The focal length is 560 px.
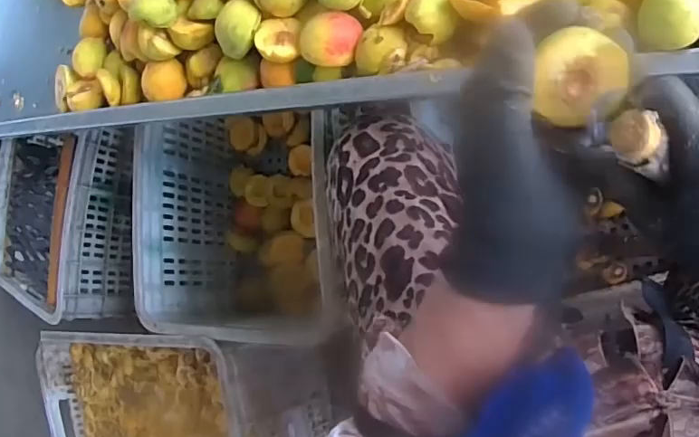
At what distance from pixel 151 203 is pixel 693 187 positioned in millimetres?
807

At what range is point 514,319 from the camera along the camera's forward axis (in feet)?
1.025

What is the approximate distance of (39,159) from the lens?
1.025 metres

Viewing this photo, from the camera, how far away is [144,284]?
0.839 m

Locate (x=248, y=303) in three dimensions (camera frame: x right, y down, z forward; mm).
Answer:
(-196, 162, 1037)

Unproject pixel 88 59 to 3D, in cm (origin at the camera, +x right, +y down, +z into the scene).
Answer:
(-37.2, -19.0, 68.7)

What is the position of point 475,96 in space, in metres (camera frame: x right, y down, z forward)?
(0.065, -0.064, 0.279)

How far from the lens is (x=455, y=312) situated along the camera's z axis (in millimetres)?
314

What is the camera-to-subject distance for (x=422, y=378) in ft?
1.060

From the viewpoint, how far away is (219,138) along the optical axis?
104.0cm

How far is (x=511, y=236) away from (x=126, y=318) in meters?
1.071

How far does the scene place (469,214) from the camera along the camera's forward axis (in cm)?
29.5

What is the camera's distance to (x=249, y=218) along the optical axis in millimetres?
1045

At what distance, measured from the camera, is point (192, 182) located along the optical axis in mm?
967

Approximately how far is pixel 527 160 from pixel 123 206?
3.213 ft
